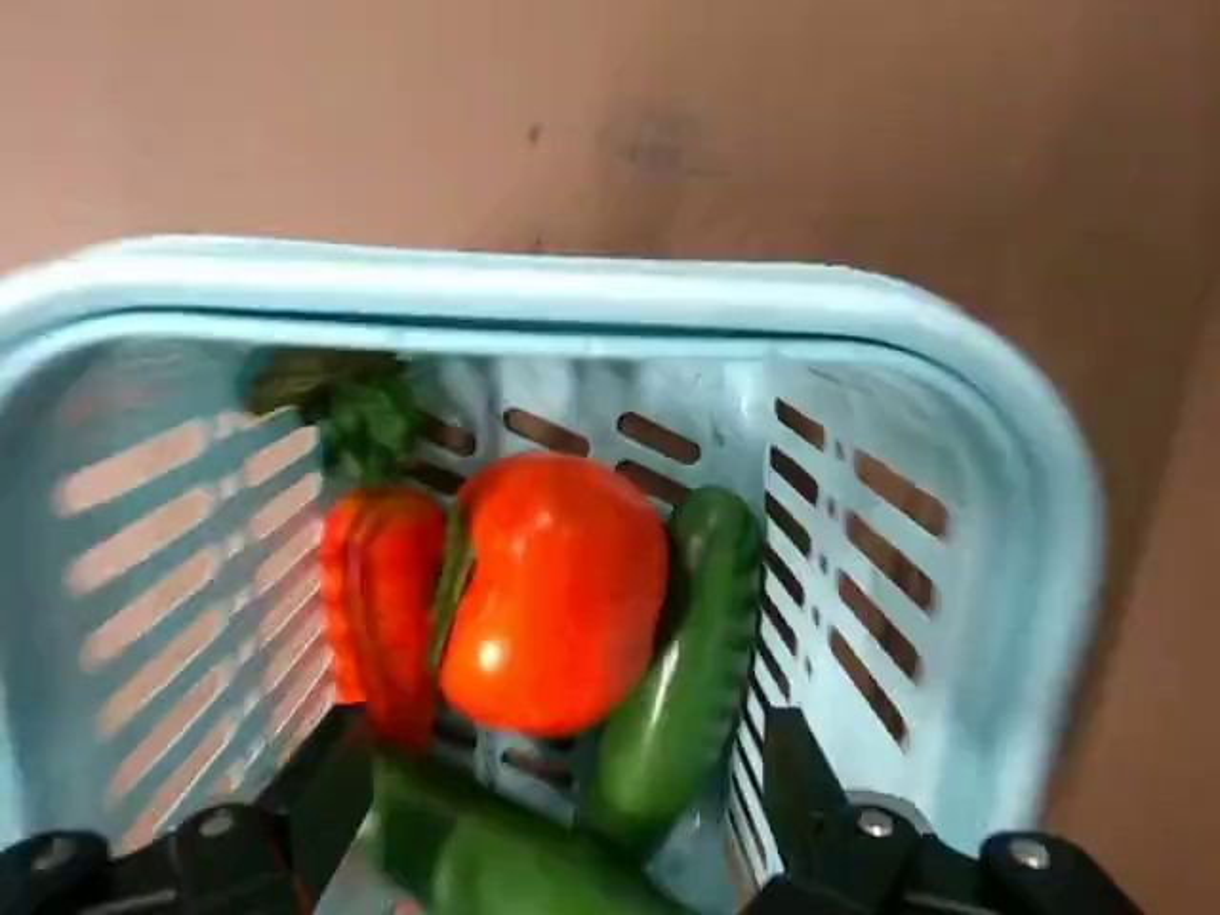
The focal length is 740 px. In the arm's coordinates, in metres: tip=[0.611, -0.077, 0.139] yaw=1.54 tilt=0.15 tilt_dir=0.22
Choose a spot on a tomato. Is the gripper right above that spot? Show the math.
Tomato: pixel (551, 591)
Where the gripper would land: (574, 612)
Offset right in the picture ≈ -0.006 m
Offset up in the picture ≈ 0.007 m
Picture right, in the arm's axes = (cos(yaw), sin(yaw)) = (cos(1.54), sin(1.54)) = (0.031, 1.000)
Picture up, in the arm's axes = (-sin(yaw), cos(yaw)) = (-1.000, 0.031)
Move = offset right * picture right + offset up * picture up = -0.006 * (0.031, 1.000) + 0.007 * (-1.000, 0.031) = (-0.007, -0.006) m
Goal = tip + move = (0.611, -0.077) + (-0.007, -0.006) = (0.604, -0.083) m
Length of the move = sqrt((-0.007)^2 + (-0.006)^2) = 0.009 m
Lined up (within 0.02 m)? 0.009 < 0.02, so yes
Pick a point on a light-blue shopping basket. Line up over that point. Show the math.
Light-blue shopping basket: pixel (570, 288)
Where the gripper would land: (574, 612)
Offset right in the picture ≈ 0.002 m
Offset up in the picture ≈ 0.089 m
Picture right, in the arm's axes = (cos(yaw), sin(yaw)) = (cos(1.54), sin(1.54)) = (0.031, 1.000)
Picture up, in the arm's axes = (-sin(yaw), cos(yaw)) = (-1.000, 0.031)
Move = offset right * picture right + offset up * picture up = 0.002 * (0.031, 1.000) + 0.089 * (-1.000, 0.031) = (-0.089, 0.005) m
Goal = tip + move = (0.611, -0.077) + (-0.089, 0.005) = (0.522, -0.072) m
Length of the move = sqrt((-0.089)^2 + 0.005^2) = 0.089 m
Already lined up (within 0.02 m)? 0.089 >= 0.02, so no
